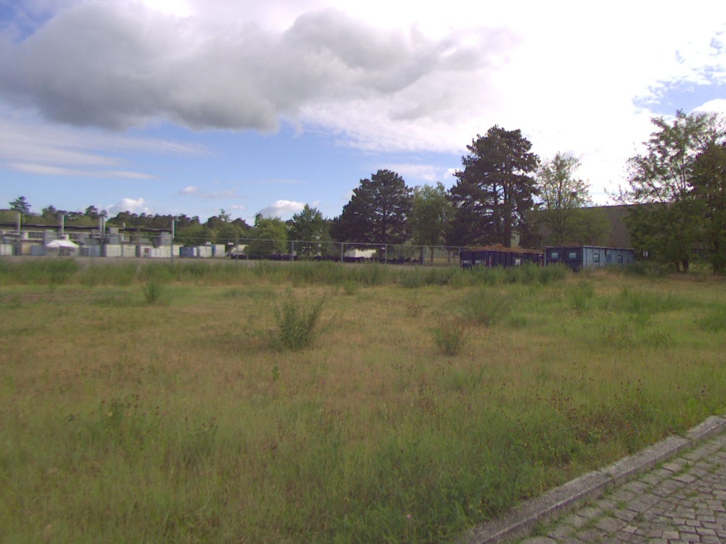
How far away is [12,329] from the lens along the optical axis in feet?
31.8

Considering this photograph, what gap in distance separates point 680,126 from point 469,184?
3715 cm

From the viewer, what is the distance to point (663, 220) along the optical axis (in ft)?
96.3

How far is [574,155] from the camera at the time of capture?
6619 cm

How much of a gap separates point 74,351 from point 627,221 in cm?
3073

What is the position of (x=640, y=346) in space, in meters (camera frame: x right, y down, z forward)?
(4.39, 1.15, 8.11)

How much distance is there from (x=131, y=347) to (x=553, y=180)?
204ft

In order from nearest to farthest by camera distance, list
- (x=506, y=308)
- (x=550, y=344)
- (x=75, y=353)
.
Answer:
(x=75, y=353)
(x=550, y=344)
(x=506, y=308)

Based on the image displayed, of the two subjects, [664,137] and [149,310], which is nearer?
[149,310]

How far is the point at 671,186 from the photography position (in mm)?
33613

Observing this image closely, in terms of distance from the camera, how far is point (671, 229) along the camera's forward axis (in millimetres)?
29309

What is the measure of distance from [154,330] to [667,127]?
109 ft

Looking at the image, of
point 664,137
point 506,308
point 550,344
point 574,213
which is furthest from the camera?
point 574,213

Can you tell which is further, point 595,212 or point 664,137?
point 595,212

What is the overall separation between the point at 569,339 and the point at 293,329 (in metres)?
4.65

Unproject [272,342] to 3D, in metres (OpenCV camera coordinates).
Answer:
(-1.34, 1.02, 8.20)

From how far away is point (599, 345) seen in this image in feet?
26.5

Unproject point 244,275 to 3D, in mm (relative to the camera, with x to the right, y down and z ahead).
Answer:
(-4862, 134, 22596)

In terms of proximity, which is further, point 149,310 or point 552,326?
point 149,310

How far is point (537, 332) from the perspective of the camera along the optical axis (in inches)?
377

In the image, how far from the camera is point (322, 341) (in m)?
8.64

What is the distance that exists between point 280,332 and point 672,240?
28474 mm

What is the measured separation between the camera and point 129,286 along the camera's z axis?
62.7 ft
